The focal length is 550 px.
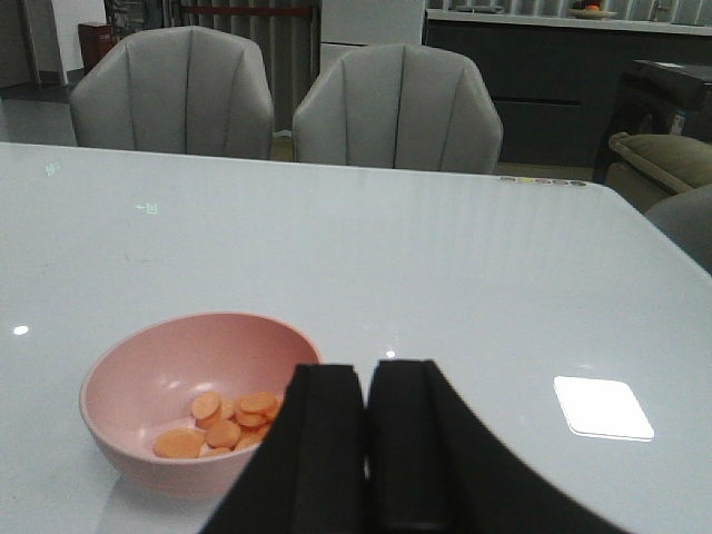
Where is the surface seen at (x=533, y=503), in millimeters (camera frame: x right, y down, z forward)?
(23, 32, 72)

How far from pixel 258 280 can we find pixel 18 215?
1.103 feet

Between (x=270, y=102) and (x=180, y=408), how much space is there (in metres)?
1.02

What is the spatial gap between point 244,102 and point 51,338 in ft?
3.12

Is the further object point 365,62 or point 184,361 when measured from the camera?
point 365,62

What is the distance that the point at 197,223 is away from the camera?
2.177 ft

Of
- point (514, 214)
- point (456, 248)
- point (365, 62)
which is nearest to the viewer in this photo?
point (456, 248)

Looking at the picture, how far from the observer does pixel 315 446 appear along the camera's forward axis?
0.09 meters

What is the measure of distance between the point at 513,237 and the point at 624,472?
0.36 meters

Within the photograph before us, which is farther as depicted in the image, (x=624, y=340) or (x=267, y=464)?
(x=624, y=340)

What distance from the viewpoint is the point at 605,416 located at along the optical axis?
1.280 feet

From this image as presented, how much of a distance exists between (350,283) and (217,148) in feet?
3.08

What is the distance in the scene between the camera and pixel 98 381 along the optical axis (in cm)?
31.6

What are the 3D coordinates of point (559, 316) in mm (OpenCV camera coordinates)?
(192, 58, 511)

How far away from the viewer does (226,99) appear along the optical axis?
133.6 cm

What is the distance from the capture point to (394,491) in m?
0.08

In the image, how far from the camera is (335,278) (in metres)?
0.55

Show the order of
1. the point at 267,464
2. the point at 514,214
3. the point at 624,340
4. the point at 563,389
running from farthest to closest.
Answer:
the point at 514,214, the point at 624,340, the point at 563,389, the point at 267,464

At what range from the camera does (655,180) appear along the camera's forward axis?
1393 millimetres

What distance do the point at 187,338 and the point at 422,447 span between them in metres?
0.31

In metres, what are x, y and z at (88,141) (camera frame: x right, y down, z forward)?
(-0.626, -0.266, 1.310)

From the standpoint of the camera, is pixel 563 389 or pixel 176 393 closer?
pixel 176 393

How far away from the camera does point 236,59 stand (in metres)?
1.32
